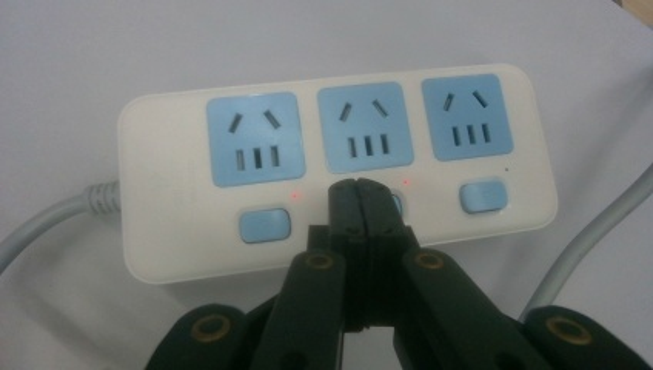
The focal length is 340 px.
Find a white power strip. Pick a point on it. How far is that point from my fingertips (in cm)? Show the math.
Where the fingertips would meet: at (352, 204), depth ≈ 11.2 cm
White power strip: at (339, 165), depth ≈ 12.6 cm
Forward = object depth - fingertip depth = 12.6 - 11.2 = 1.4 cm
Right of the fingertips ≈ -0.4 cm
Down from the fingertips ≈ -1.4 cm
Total distance = √(forward² + right² + down²) = √(1.4² + (-0.4)² + (-1.4)²) = 2.0 cm
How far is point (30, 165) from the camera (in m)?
0.145
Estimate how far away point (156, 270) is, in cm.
11.6
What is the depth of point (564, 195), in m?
0.166
